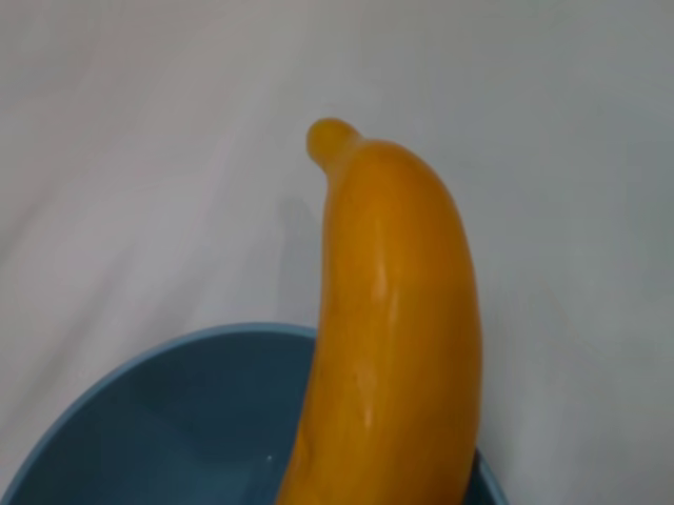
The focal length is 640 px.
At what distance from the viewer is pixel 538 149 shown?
0.26 metres

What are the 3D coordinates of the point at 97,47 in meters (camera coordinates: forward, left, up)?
(0.367, 0.141, 0.118)

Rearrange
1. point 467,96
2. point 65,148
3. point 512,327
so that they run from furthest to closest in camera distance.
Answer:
point 65,148 > point 467,96 > point 512,327

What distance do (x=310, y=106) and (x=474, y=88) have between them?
0.254 feet

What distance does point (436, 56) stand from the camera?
0.30 metres

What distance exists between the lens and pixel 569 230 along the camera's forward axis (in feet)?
0.80

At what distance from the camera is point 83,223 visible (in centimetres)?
31.3

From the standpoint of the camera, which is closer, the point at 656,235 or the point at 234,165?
the point at 656,235

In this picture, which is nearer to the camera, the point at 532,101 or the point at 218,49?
the point at 532,101

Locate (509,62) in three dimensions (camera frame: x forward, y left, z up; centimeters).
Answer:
(28.6, -7.3, 8.5)

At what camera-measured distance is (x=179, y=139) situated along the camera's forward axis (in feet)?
1.05

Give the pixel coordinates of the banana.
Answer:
(400, 317)

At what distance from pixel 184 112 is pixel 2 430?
17.0 cm

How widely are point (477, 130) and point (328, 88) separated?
78mm

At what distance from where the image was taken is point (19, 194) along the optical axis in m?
0.33

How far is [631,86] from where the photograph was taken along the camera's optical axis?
264mm

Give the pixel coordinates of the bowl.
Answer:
(159, 422)

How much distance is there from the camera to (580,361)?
22.3 cm

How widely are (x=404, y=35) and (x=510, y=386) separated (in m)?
0.18
